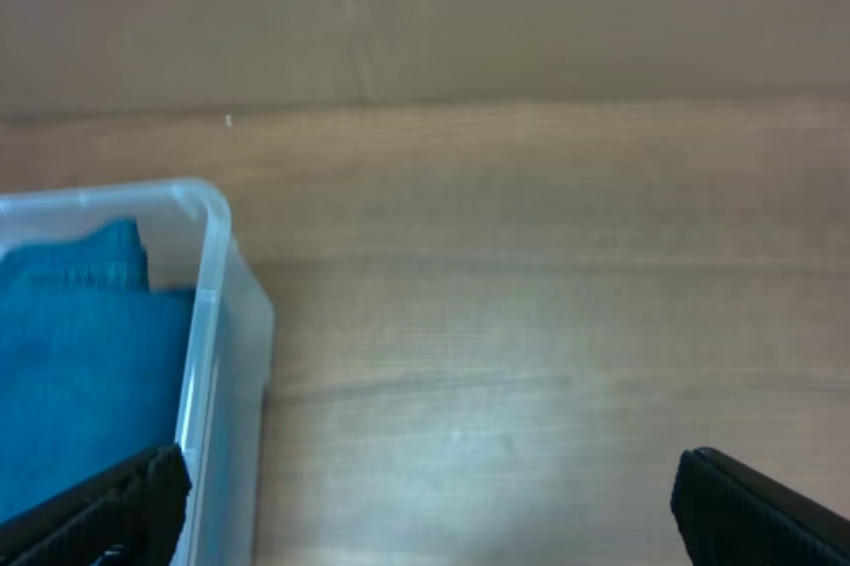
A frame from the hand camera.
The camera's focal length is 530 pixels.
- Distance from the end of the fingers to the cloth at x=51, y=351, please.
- 25.2 centimeters
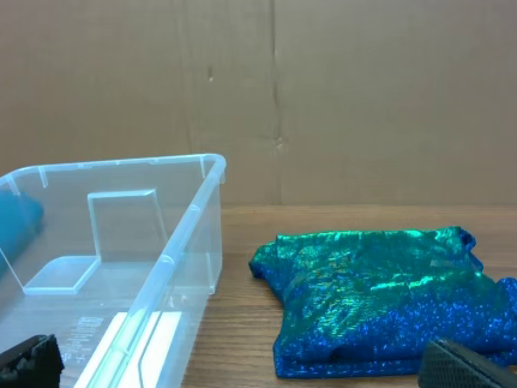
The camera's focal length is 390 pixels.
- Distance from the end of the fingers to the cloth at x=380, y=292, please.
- 26.4 centimeters
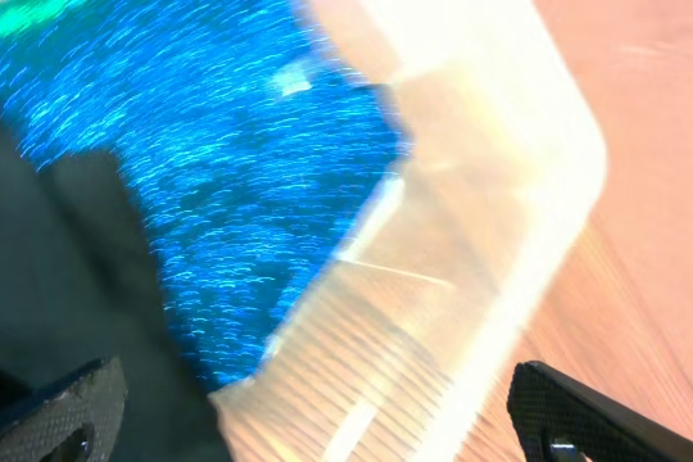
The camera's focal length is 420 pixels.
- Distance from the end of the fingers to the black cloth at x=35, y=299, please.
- 16.1 centimeters
